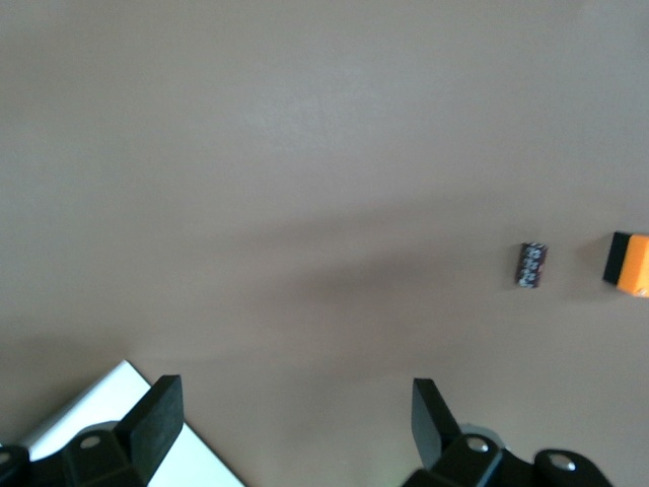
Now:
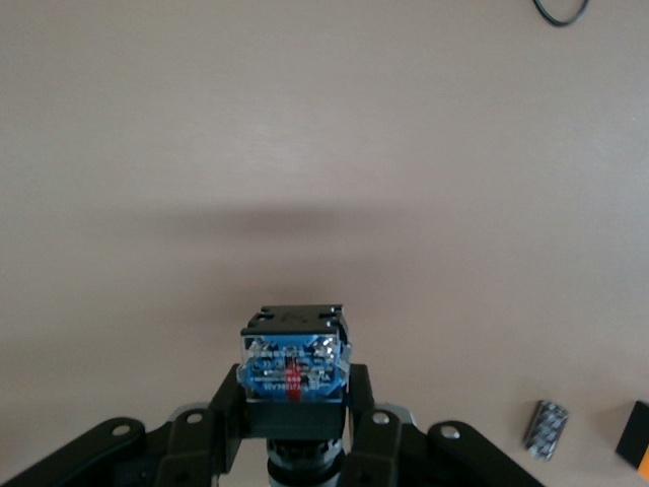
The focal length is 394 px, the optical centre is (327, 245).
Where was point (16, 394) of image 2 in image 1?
[132, 286]
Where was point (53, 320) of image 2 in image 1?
[144, 230]
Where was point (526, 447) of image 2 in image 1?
[517, 281]
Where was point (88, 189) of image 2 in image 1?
[148, 132]
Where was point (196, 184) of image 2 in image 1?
[219, 113]
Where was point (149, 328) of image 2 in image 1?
[208, 226]
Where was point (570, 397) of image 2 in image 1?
[551, 236]
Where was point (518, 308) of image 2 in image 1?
[489, 166]
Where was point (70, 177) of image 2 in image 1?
[135, 126]
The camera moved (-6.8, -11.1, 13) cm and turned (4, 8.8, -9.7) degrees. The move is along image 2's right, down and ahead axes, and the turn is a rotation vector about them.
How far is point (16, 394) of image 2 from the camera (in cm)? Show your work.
In image 1: (132, 286)
Lens distortion: small
Without the rotation = (132, 286) rotated by (-4, -8.8, 9.7) degrees = (41, 277)
Shift in y = 277 - 394 = -117 px
Pixels from centre = 277 - 245 = 32 px
Depth = (focal length · move down - pixels from centre · move ahead) / shift = (394 · (-11.1) - 32 · 13) / (-117) = (-4373.4 - 416) / (-117) = -4789.4 / (-117) = 40.9 cm
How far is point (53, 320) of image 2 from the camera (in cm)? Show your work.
In image 1: (144, 230)
Lens distortion: small
Without the rotation = (144, 230) rotated by (-4, -8.8, 9.7) degrees = (69, 219)
Shift in y = 219 - 320 = -101 px
Pixels from centre = 219 - 245 = -26 px
Depth = (focal length · move down - pixels from centre · move ahead) / shift = (394 · (-11.1) - (-26) · 13) / (-101) = (-4373.4 - (-338)) / (-101) = -4035.4 / (-101) = 40.0 cm
